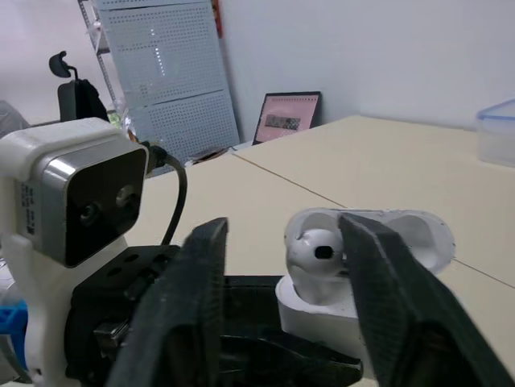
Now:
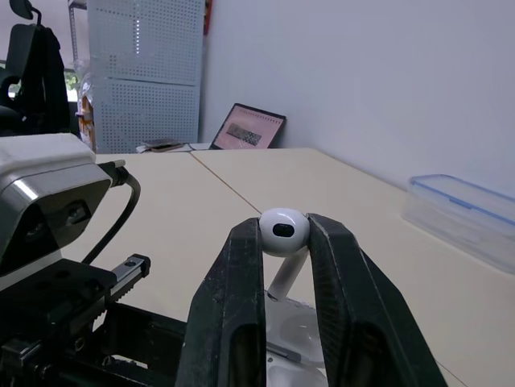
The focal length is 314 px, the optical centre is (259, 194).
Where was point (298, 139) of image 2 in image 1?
[339, 110]
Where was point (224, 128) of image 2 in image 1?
[261, 122]
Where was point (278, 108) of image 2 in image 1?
[310, 85]
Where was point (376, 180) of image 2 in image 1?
[436, 128]
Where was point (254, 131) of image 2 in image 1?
[292, 116]
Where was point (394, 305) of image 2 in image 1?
on the gripper
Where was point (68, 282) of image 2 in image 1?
moved
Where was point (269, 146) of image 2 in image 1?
[310, 126]
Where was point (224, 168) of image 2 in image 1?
[270, 159]
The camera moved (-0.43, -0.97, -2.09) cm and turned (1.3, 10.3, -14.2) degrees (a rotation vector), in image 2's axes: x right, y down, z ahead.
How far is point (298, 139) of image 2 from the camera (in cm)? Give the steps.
Match in image 1: (339, 110)
Lens distortion: small
Corrected for the turn = (339, 110) rotated by (-1.3, -10.3, 14.2) degrees = (298, 135)
Shift in y = 135 − 139 = -4 px, too small to triangulate
Estimated depth ≈ 103.6 cm
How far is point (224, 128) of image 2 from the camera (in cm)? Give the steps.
Match in image 1: (261, 122)
Lens distortion: small
Corrected for the turn = (261, 122) rotated by (-1.3, -10.3, 14.2) degrees = (222, 124)
Shift in y = 124 − 128 = -4 px, too small to triangulate
Estimated depth ≈ 124.7 cm
